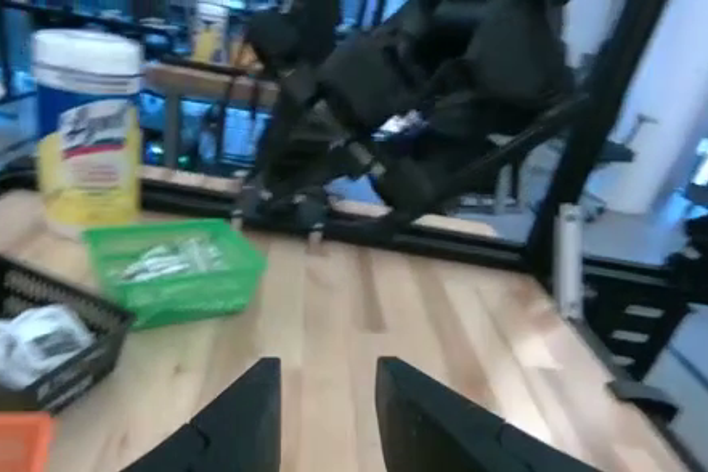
finger-to-bins at x=188, y=286 gap: 0.380 m.
